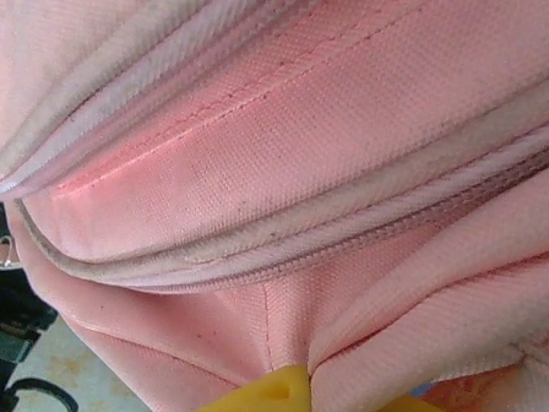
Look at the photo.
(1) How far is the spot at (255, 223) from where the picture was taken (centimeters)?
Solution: 8.7
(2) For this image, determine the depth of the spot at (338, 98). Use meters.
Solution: 0.074
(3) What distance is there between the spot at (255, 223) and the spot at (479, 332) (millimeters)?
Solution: 43
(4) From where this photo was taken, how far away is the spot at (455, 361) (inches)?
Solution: 2.4
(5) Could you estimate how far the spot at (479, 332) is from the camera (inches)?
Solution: 2.4
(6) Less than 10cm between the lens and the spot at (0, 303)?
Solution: nope
